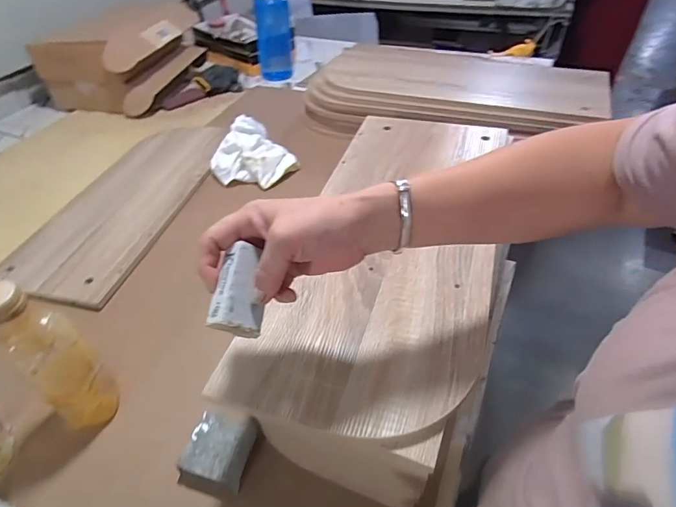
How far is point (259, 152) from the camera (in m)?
0.82
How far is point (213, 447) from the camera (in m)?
0.46
